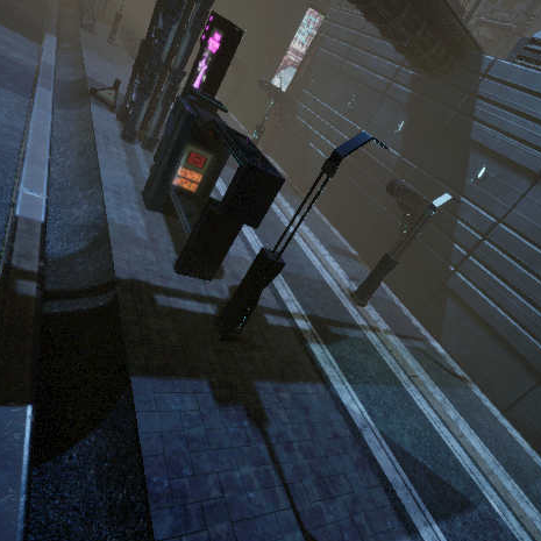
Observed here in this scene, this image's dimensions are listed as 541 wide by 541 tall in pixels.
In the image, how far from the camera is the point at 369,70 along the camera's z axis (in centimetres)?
2597

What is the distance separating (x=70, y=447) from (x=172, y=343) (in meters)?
2.64

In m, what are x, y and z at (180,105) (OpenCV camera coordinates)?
(-2.68, -5.02, 12.18)

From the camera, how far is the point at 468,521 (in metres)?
8.09

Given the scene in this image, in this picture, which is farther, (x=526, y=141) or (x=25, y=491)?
(x=526, y=141)

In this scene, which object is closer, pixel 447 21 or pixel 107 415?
pixel 107 415

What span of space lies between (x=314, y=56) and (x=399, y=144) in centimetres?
1400

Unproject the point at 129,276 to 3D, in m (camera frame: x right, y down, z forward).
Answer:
(-3.39, 0.19, 9.46)

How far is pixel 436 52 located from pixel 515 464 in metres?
19.3

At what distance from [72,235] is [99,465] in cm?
705

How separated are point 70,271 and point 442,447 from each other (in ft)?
36.9

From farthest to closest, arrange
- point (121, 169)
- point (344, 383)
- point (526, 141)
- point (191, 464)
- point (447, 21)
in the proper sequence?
point (447, 21), point (526, 141), point (121, 169), point (344, 383), point (191, 464)

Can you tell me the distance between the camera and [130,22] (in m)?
61.6

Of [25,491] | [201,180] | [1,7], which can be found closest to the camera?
[25,491]

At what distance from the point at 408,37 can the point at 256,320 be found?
654 inches

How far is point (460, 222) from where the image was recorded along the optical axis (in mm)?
17744

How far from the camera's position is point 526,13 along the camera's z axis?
29.7 meters

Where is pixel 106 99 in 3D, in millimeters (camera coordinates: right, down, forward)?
(-7998, -8356, 19968)

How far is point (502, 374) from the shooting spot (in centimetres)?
1474

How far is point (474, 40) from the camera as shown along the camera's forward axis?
1869 cm

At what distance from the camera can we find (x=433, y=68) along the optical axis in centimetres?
2026

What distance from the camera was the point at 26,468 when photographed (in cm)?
530

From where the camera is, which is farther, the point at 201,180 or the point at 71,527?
the point at 201,180
